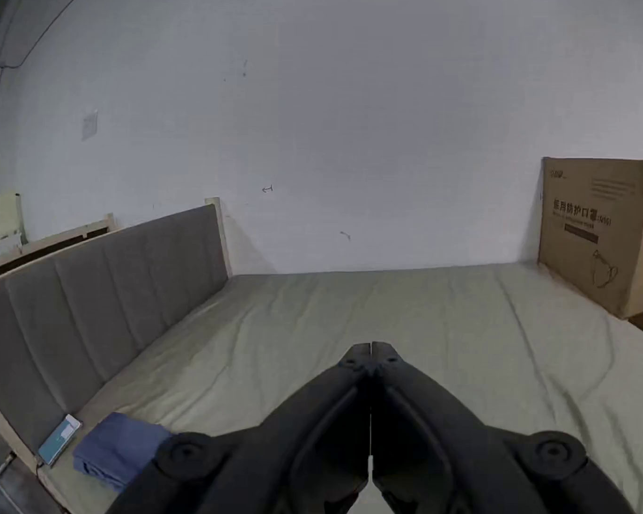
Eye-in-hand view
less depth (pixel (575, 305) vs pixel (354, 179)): pixel (575, 305)
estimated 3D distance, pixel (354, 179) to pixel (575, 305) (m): 0.964
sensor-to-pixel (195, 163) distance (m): 1.181
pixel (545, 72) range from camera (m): 0.687
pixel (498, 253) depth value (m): 1.025
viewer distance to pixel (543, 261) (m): 0.937
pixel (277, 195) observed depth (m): 1.148
